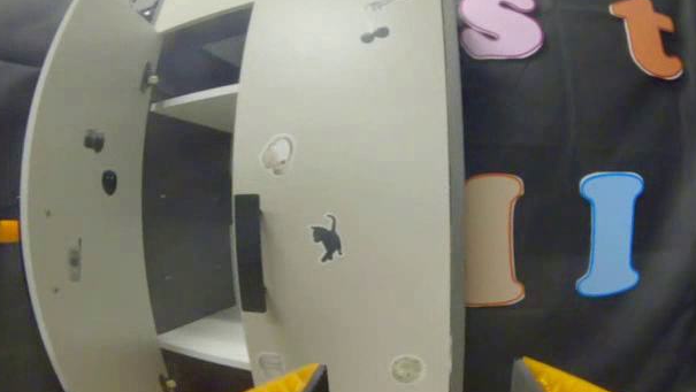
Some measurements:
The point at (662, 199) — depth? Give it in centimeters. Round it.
62 cm
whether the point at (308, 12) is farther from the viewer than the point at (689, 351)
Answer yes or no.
no
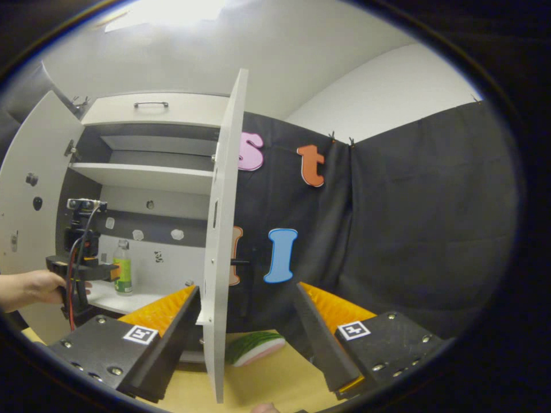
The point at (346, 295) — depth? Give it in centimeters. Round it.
92 cm
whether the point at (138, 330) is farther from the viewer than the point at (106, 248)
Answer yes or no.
no
